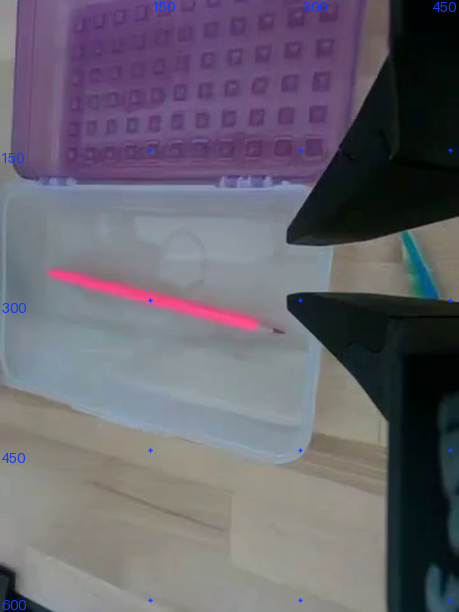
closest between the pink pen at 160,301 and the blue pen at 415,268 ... blue pen
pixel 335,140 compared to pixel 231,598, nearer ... pixel 335,140
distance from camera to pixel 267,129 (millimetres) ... 228
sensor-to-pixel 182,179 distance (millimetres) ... 251
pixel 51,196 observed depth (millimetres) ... 264
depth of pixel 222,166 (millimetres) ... 241
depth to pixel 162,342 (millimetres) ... 262
